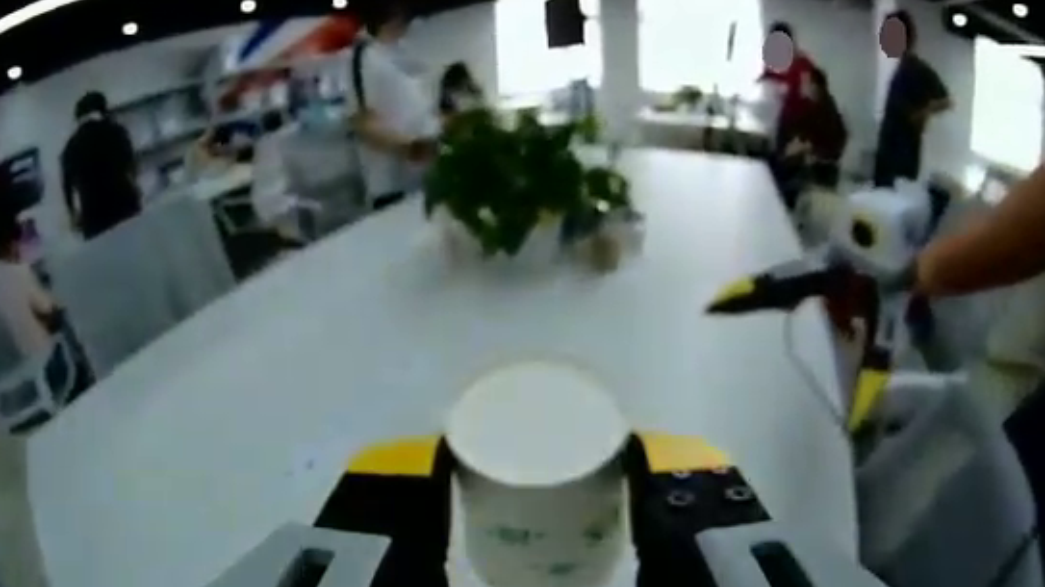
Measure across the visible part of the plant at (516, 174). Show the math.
Physical size: about 27.4 cm
Opposite edges: (426, 203), (577, 156)
Size in the image = sqrt((577 - 426)^2 + (203 - 156)^2) = 158 px
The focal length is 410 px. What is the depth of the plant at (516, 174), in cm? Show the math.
Distance = focal length * physical size / size in the image = 410 * 27.4 / 158 = 71.1 cm
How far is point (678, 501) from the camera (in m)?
0.068
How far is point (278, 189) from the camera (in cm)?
215.6
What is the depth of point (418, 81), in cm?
134.5
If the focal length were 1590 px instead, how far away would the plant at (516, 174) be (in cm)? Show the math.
Distance = focal length * physical size / size in the image = 1590 * 27.4 / 158 = 275.7 cm
